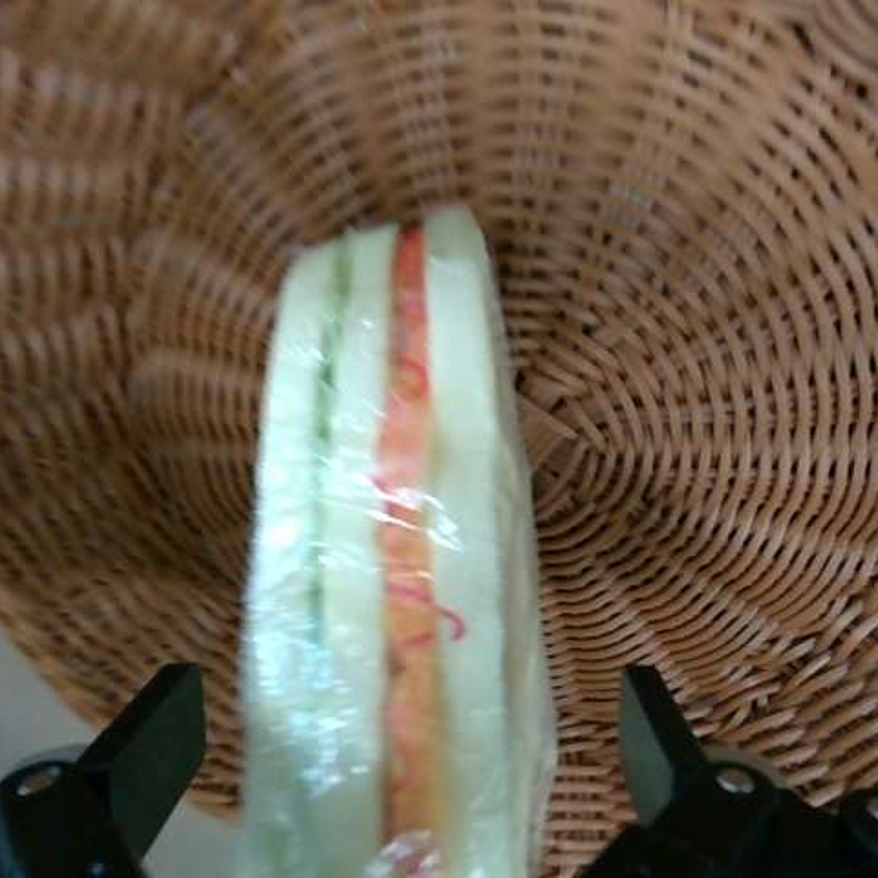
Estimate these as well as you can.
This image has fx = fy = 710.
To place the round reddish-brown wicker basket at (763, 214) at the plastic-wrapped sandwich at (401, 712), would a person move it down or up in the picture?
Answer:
Down.
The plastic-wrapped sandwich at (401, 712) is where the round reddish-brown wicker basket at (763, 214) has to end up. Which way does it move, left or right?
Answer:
Left.
